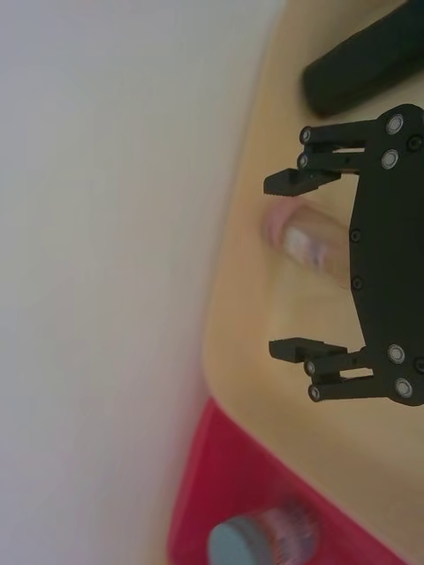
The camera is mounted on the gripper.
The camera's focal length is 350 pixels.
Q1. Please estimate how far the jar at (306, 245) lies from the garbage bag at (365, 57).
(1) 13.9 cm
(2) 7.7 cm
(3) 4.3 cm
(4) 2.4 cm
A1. 1

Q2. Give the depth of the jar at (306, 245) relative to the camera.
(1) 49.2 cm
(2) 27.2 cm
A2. 2

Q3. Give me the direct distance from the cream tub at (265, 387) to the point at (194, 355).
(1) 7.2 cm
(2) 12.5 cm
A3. 1

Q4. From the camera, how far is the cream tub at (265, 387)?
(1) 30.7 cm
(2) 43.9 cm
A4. 1

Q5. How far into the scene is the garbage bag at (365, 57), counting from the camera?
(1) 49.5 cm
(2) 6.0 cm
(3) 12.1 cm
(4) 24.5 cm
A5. 4

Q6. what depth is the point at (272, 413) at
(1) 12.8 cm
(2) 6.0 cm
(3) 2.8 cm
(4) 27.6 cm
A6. 4

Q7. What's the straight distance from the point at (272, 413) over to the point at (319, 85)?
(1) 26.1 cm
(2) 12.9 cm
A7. 1

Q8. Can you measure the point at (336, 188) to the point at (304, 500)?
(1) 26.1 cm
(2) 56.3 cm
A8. 1

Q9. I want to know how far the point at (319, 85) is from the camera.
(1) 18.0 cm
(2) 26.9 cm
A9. 2

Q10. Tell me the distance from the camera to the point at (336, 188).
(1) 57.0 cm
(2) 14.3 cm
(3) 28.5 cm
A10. 3

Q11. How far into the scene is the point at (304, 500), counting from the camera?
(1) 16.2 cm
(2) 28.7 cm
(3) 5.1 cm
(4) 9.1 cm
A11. 2

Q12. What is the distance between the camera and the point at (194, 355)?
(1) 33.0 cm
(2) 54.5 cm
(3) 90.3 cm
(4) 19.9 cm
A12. 1

